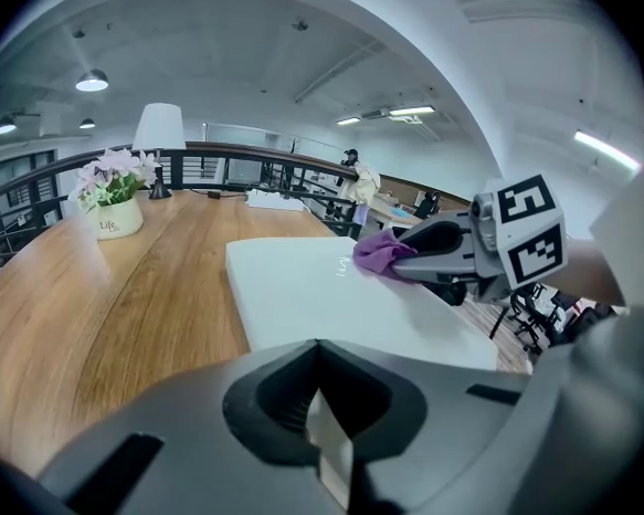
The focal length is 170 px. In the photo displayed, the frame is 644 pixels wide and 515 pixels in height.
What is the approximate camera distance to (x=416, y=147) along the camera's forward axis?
3715 mm

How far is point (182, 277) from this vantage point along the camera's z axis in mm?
211

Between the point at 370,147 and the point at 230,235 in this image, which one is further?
the point at 370,147

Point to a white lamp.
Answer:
(161,134)

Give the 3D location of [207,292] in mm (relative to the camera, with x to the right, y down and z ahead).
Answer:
(-162, 50, 205)

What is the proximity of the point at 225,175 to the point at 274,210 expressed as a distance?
442.8 cm

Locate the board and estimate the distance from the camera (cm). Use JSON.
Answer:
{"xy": [318, 293], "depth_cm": 16.4}

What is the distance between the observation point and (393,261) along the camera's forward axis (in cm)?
20.6

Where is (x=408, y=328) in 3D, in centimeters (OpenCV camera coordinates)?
(8.7, 7.2, 15.1)

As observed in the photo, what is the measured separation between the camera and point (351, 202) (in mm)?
1232

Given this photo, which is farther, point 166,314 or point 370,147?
point 370,147

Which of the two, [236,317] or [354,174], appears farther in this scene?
[354,174]

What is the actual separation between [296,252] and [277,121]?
5.793 meters

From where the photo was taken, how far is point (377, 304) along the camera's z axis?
0.557 feet

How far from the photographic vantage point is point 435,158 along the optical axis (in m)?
3.406

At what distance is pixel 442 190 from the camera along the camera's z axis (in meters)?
3.437

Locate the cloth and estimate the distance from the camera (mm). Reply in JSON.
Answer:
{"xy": [378, 252], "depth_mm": 212}

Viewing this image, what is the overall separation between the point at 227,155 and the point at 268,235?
2.234ft

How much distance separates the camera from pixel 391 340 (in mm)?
139

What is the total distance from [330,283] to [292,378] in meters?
0.116
